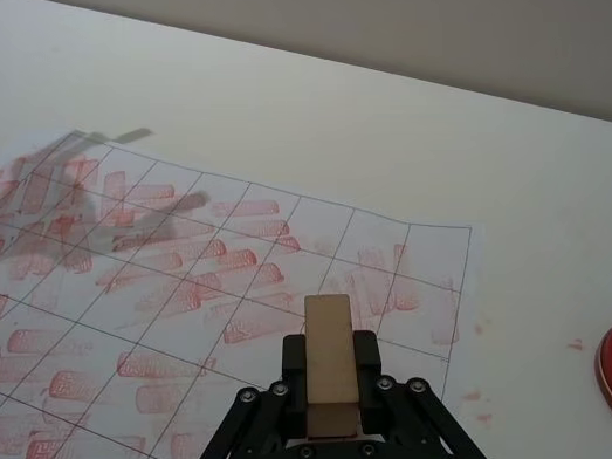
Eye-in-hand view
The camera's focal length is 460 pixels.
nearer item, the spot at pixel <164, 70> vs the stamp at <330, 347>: The stamp at <330, 347>.
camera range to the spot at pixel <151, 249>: 0.239 metres.
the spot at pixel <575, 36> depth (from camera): 0.321 metres.
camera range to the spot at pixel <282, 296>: 0.220 metres.
